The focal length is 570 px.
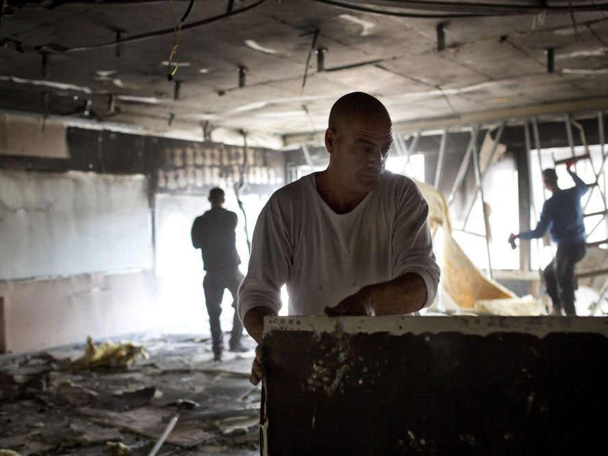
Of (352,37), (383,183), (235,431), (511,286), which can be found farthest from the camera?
(511,286)

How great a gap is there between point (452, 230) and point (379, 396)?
667 centimetres

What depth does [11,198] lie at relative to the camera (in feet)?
22.6

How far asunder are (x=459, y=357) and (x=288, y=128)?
31.0 ft

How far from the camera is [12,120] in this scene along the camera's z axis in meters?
6.99

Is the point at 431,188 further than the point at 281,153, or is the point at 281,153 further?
the point at 281,153

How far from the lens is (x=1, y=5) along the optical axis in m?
2.83

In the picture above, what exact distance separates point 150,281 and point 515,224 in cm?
581

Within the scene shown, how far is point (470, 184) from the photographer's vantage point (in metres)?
9.34

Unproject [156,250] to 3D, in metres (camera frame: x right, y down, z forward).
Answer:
(-2.29, 0.34, 8.77)

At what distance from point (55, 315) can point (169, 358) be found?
199cm

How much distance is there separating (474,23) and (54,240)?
223 inches

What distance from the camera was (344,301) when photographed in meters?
1.34

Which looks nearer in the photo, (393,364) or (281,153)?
(393,364)

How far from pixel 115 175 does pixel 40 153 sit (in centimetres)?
115

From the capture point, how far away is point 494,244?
9.23 meters

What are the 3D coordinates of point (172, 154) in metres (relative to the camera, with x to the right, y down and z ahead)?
(-2.13, -1.19, 9.14)

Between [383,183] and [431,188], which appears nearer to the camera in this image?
[383,183]

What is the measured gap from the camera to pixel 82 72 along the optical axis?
6090mm

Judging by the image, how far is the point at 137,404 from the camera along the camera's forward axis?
15.4 feet

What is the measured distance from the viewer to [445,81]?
693 cm

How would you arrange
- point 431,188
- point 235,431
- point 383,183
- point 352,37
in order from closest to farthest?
point 383,183 → point 235,431 → point 352,37 → point 431,188

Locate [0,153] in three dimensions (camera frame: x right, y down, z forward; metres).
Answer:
(-3.66, -0.90, 6.82)
